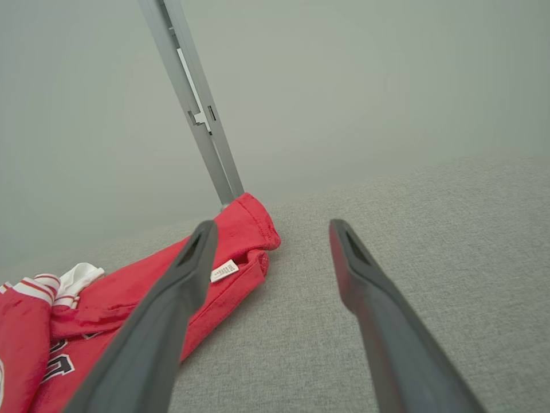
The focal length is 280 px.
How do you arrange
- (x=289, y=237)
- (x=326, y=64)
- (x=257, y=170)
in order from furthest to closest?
(x=257, y=170)
(x=326, y=64)
(x=289, y=237)

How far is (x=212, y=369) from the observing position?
0.222m

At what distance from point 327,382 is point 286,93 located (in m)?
0.597

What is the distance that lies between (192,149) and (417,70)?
55.8 cm

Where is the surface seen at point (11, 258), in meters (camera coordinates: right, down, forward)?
(-0.890, 0.176, 0.902)

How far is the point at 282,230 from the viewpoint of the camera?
1.207 ft

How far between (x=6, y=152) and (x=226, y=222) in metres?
0.812

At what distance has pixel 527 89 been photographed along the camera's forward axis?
64.3 centimetres

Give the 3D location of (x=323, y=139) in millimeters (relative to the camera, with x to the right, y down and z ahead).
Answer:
(123, -165, 704)

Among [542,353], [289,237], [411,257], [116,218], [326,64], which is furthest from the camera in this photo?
[116,218]

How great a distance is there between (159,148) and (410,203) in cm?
61.6

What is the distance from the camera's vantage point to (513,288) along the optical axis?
8.71 inches

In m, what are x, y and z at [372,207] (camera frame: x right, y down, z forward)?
(0.125, 0.001, 0.368)

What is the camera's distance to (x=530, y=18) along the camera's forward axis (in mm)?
578

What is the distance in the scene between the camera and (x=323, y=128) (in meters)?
0.691

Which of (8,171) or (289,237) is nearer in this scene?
(289,237)

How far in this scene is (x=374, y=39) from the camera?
1.972ft

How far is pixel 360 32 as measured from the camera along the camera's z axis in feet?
1.952

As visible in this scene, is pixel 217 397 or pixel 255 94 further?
pixel 255 94

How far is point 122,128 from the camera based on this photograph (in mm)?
704

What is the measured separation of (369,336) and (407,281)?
8.08 inches

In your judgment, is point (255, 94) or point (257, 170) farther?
point (257, 170)

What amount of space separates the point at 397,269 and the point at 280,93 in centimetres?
51.3
